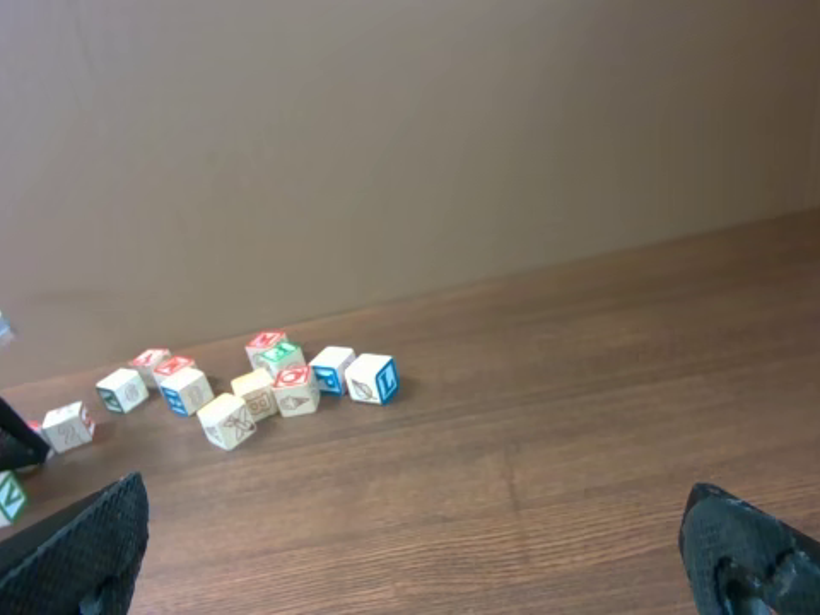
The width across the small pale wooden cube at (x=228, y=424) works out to 3.8 cm.
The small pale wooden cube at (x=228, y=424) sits 43.9 cm from the camera.
